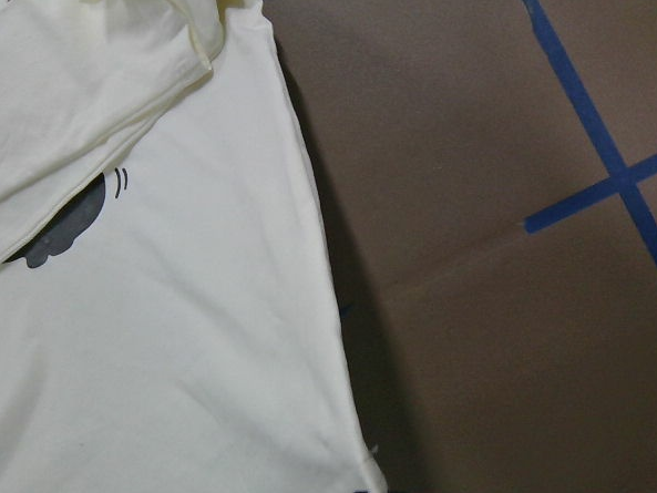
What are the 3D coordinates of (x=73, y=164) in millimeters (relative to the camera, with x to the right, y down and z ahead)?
(-180, -58, 364)

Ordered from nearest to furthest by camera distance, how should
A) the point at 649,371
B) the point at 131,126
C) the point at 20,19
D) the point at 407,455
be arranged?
the point at 649,371 < the point at 407,455 < the point at 131,126 < the point at 20,19

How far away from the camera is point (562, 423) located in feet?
0.976

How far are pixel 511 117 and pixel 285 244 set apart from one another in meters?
0.151

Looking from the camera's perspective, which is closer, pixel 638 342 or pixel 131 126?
pixel 638 342

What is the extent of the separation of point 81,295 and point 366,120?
0.225 meters

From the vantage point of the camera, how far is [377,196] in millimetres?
321

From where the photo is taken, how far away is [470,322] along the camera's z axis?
31.0cm

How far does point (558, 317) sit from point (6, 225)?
388 mm

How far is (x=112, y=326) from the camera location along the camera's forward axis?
0.343 m

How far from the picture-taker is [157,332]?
1.077ft

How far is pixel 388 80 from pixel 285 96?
0.064 metres

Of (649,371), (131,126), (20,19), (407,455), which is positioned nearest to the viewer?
(649,371)

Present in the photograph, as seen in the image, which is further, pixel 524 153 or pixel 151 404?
pixel 151 404

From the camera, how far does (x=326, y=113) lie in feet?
1.069

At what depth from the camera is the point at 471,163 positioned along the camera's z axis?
305mm

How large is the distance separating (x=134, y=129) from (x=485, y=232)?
0.242 meters

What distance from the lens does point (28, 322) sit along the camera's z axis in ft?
1.202

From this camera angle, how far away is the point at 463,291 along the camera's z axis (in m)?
0.310

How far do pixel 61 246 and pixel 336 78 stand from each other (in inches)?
8.94

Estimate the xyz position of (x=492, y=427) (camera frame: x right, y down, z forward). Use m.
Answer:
(0.099, 0.109, 0.308)

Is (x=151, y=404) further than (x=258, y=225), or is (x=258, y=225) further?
(x=151, y=404)

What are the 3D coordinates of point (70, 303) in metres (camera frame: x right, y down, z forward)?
(-0.178, 0.039, 0.356)
